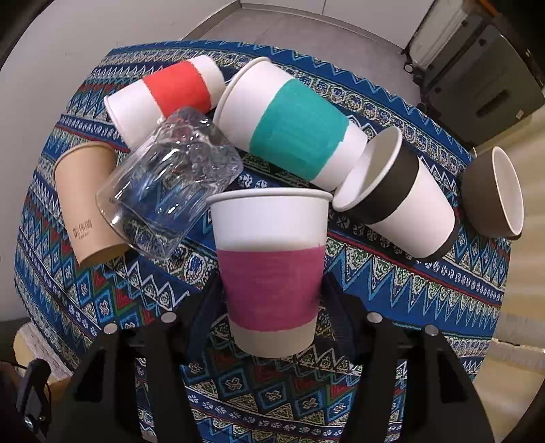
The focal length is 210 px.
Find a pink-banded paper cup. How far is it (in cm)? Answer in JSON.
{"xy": [269, 232], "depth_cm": 9.3}
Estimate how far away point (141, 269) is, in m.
0.15
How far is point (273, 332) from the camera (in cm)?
9.9
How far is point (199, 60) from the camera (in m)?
0.12
